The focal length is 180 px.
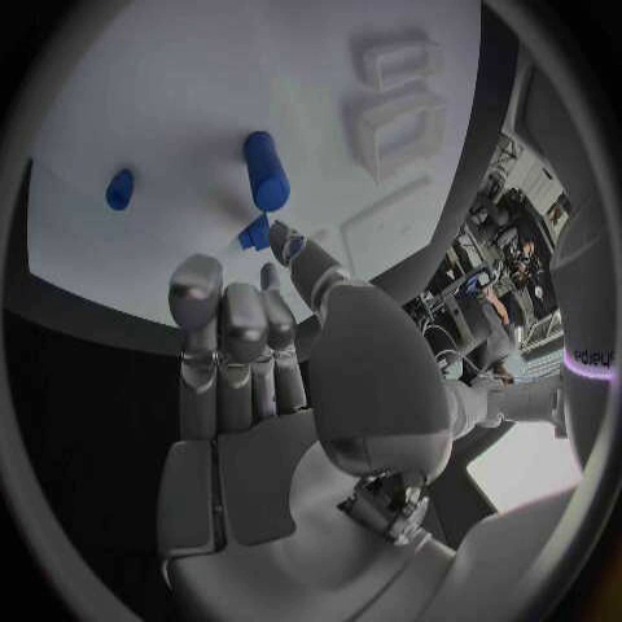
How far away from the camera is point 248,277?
174mm

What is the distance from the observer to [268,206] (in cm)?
6.5

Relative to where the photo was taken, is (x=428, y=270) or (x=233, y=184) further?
(x=428, y=270)

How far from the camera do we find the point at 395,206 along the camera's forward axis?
155mm

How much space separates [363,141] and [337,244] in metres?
0.097

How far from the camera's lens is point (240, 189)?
9.3 cm

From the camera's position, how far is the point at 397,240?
21.2 centimetres

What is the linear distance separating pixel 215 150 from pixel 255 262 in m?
0.097

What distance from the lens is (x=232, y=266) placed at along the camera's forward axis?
15.1 cm

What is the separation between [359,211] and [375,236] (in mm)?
46

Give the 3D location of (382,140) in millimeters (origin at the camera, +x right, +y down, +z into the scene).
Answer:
(58, -102, 99)

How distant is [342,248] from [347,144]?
0.101 metres

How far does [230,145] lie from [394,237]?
207 millimetres

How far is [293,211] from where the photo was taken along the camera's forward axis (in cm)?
12.9

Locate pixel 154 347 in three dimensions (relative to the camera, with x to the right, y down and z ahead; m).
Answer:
(-0.230, 0.047, 0.205)

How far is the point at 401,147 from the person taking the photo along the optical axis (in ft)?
0.344

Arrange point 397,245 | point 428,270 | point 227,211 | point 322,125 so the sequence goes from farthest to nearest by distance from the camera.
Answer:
1. point 428,270
2. point 397,245
3. point 227,211
4. point 322,125

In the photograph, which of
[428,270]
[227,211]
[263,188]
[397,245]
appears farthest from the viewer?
[428,270]

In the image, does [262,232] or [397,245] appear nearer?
[262,232]

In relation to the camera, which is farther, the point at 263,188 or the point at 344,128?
the point at 344,128

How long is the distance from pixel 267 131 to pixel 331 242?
0.116 meters

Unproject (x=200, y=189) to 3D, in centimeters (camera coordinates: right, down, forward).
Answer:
(-6.1, -5.6, 8.1)

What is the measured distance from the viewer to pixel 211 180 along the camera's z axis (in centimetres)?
8.0
